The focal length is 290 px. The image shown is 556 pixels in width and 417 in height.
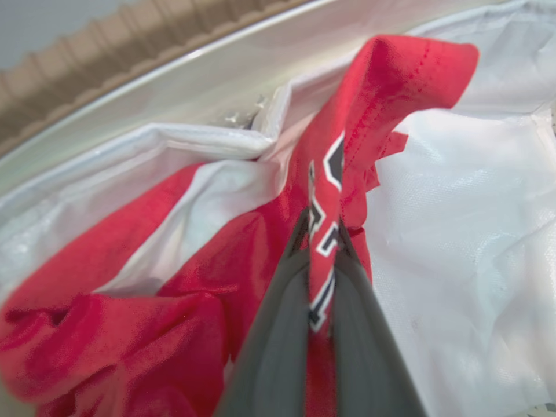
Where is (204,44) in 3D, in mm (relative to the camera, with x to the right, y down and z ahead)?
(-19, -43, 74)

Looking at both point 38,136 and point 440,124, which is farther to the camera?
point 440,124

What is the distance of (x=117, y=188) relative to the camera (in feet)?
0.316

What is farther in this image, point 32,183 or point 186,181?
point 186,181

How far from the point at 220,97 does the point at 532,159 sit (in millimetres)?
189

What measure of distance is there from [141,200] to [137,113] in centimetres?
3.2

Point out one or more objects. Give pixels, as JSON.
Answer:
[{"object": "red jersey", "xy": [381, 87]}]

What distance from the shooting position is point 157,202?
10.3 cm

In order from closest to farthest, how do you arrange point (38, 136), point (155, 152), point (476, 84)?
point (38, 136)
point (155, 152)
point (476, 84)

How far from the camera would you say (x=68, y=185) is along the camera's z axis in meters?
0.087

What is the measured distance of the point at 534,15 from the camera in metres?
0.102

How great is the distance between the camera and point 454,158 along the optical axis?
162mm

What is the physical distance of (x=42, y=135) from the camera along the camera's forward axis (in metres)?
0.073

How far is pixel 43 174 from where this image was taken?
0.267ft

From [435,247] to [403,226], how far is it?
24mm

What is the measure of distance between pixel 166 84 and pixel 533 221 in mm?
207

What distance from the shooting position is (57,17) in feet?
0.664

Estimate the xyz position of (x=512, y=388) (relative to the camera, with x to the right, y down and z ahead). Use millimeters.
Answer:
(146, 114, 157)
